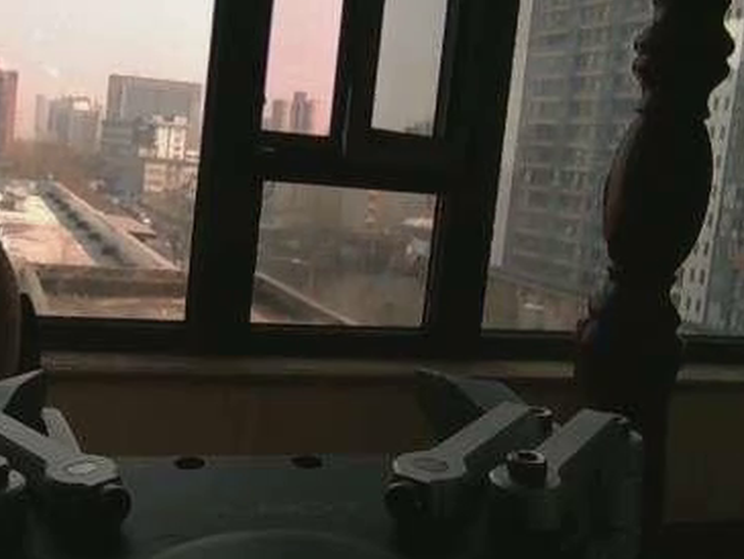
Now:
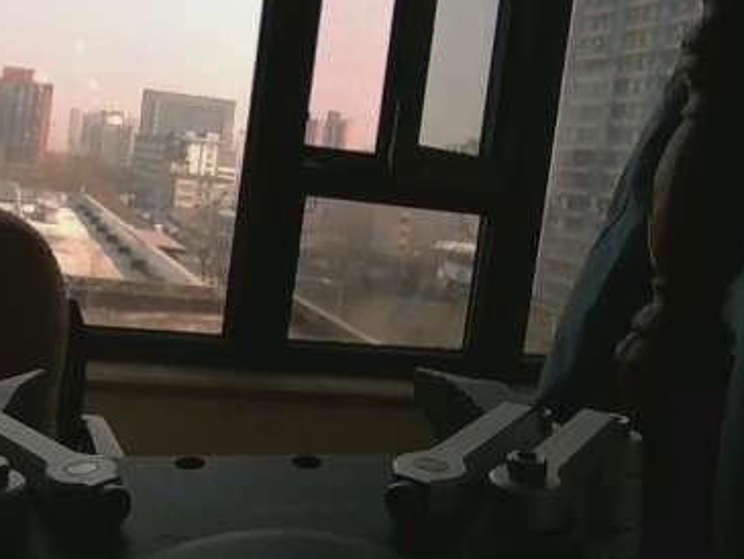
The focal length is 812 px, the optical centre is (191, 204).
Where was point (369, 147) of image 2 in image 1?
[323, 131]
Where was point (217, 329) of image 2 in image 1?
[182, 315]
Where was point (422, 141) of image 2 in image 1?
[375, 124]
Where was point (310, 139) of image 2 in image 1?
[273, 122]
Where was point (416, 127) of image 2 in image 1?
[369, 110]
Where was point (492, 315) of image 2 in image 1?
[449, 292]
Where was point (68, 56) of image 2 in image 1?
[28, 45]
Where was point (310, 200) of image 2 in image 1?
[268, 185]
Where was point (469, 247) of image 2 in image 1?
[431, 225]
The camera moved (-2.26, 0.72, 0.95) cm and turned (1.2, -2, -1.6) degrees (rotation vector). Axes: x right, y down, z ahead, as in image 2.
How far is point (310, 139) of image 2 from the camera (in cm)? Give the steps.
Same point in image 1: (273, 122)
Lens distortion: small
Without the rotation = (273, 122) rotated by (-1.2, 2, 1.6) degrees = (304, 142)
Parallax in x = 304 - 310 = -6 px, too small to triangulate
Depth ≈ 149.5 cm
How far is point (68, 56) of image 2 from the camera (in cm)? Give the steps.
Same point in image 1: (28, 45)
Lens distortion: small
Without the rotation = (28, 45) rotated by (-1.2, 2, 1.6) degrees = (62, 59)
Parallax in x = 62 - 68 = -6 px, too small to triangulate
Depth ≈ 136.2 cm
